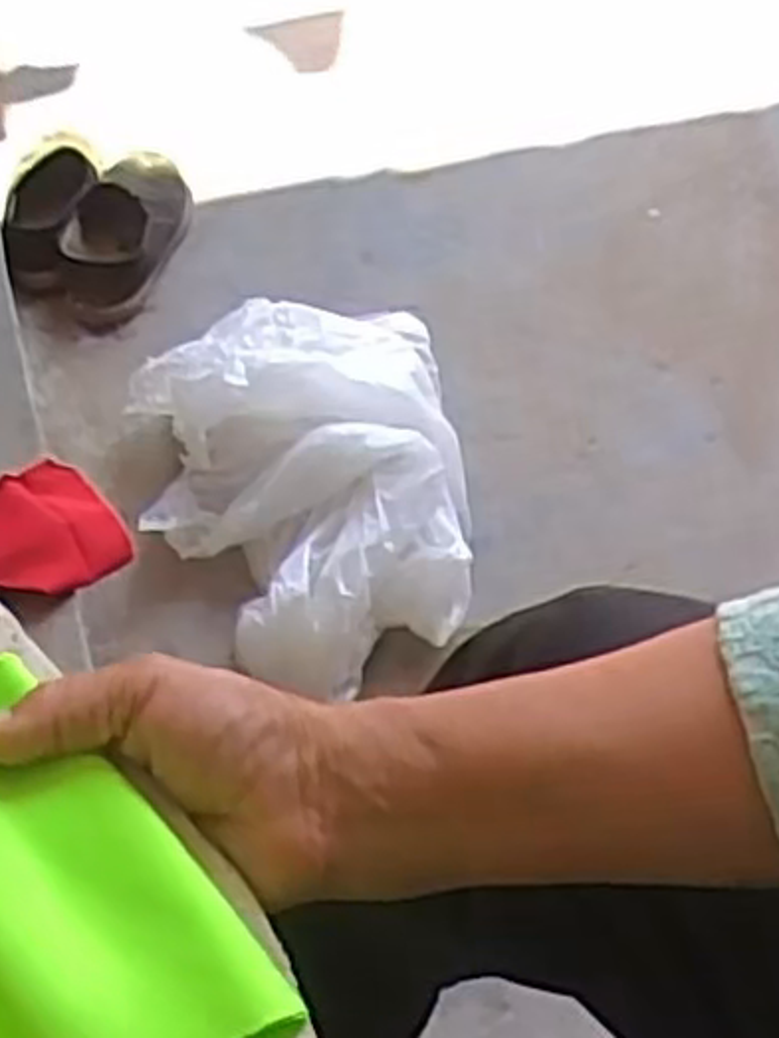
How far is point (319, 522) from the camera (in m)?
1.024
